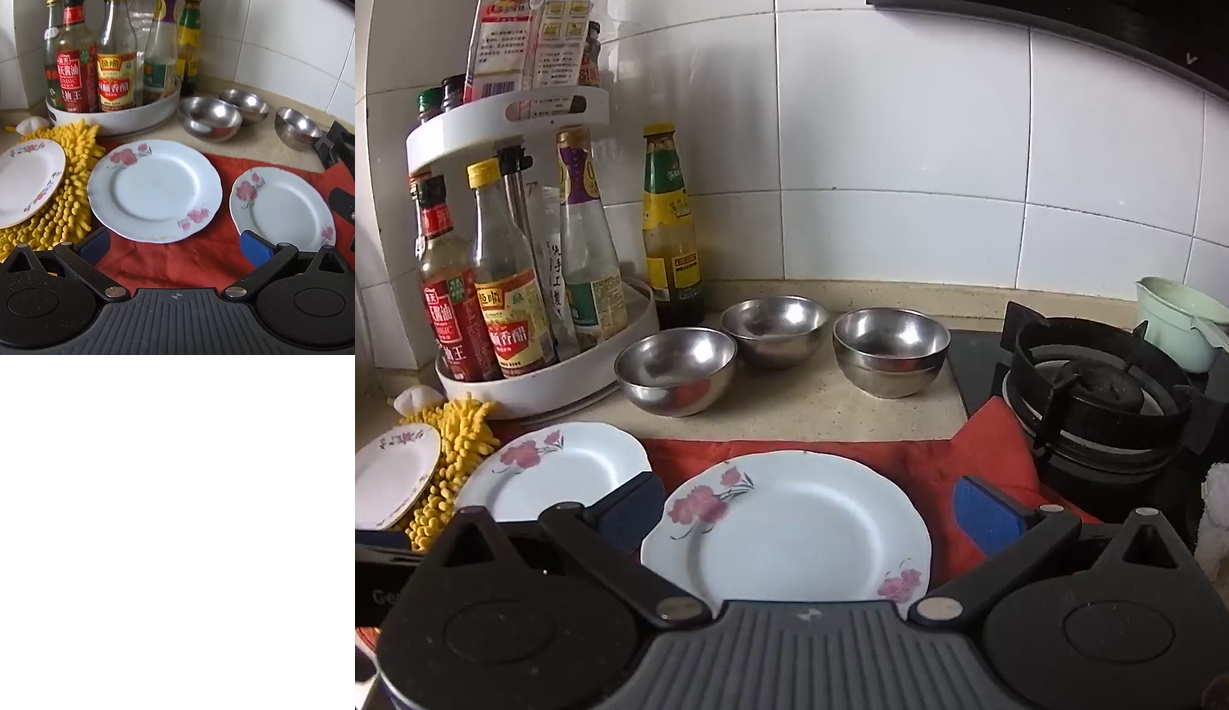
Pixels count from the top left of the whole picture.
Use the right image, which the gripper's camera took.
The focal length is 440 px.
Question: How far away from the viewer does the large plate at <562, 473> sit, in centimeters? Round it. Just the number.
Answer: 32

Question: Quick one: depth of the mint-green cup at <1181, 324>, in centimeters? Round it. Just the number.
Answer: 38

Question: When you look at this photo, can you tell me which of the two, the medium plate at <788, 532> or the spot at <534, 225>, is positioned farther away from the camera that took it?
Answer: spot at <534, 225>

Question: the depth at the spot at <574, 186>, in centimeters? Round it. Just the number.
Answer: 36

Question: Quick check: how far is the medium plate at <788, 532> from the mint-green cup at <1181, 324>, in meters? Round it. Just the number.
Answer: 0.51

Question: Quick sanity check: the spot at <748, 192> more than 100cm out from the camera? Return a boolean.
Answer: False

